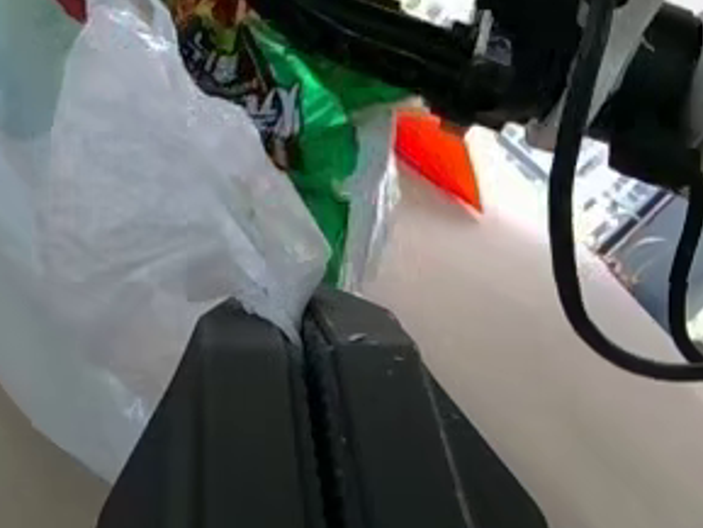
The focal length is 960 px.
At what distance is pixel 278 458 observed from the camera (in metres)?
0.07

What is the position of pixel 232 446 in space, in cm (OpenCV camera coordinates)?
(-0.8, 1.3, 6.7)

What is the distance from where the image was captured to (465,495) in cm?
6.9

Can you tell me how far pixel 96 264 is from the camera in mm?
111

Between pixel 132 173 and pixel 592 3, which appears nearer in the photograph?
pixel 132 173

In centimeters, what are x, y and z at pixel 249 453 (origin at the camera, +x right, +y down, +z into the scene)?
(-0.7, 1.3, 6.7)

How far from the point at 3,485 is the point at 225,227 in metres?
0.08

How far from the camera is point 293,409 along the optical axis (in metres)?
0.07

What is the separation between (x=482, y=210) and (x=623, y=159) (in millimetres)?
331

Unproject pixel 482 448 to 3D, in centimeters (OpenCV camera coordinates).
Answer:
(0.9, 1.4, 7.4)

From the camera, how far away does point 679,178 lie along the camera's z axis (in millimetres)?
328

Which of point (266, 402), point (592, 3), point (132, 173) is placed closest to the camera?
point (266, 402)

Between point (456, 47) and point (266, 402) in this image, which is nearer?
point (266, 402)

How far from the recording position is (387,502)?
0.07 meters

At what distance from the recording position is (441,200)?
23.65 inches

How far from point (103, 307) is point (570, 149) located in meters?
0.19

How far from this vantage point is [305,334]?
8.7cm

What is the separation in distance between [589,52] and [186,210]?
7.22 inches

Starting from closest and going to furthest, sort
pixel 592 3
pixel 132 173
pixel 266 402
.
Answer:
pixel 266 402
pixel 132 173
pixel 592 3

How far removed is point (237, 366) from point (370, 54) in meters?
0.21

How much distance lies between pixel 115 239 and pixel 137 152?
10 mm

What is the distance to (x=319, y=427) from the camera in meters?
0.07
